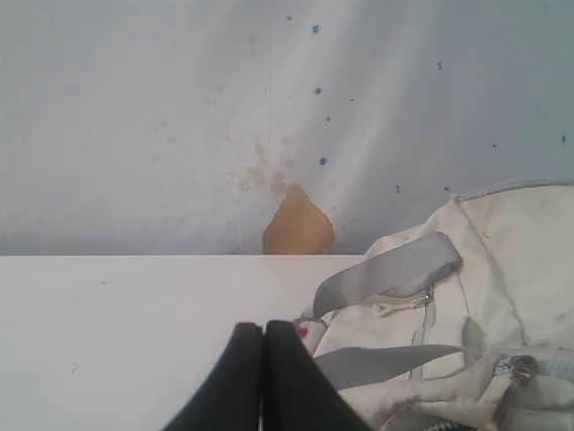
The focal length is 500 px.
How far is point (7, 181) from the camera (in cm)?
80.6
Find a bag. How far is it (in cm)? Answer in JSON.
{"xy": [421, 333], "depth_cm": 44.5}
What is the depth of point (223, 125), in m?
0.757
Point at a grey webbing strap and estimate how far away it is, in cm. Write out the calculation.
Pixel: (405, 271)
Edge pixels: (313, 309), (455, 250)
Span in the image = √((455 - 313)² + (309 - 250)²) = 154 px
Actual span ≈ 17.3 cm
Depth = focal length · actual span / span in the image = 500 · 17.3 / 154 = 56.2 cm
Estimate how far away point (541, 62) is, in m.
0.691
